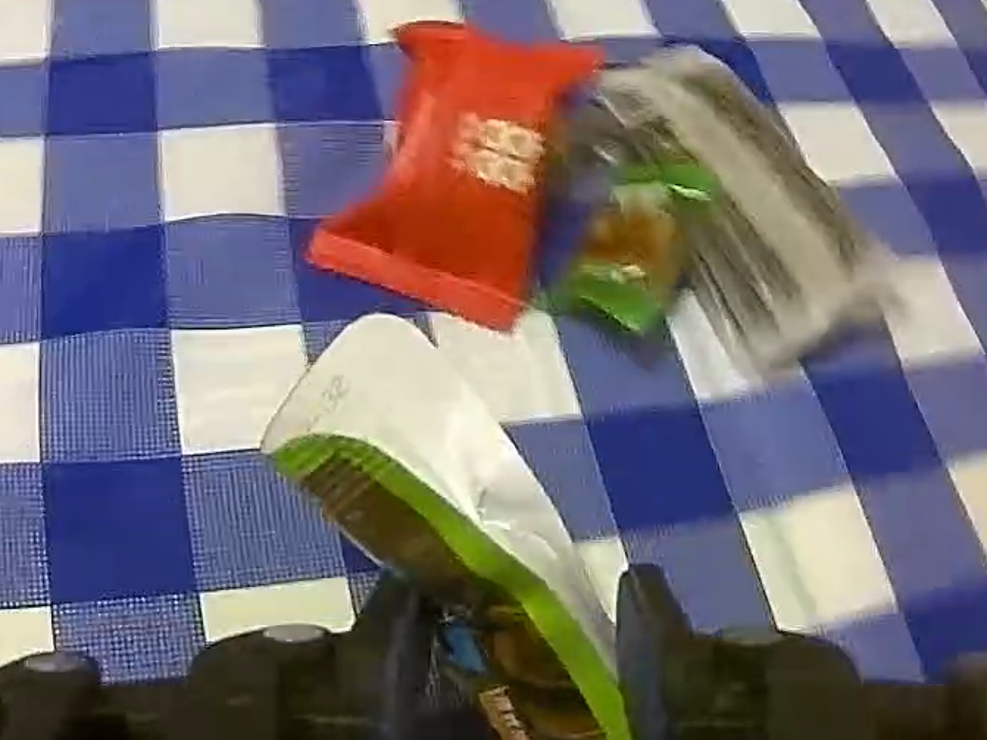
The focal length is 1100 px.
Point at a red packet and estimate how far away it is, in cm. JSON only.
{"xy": [447, 230], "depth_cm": 23.4}
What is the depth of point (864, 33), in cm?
33.1
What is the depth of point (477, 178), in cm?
23.3
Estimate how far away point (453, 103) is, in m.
0.236
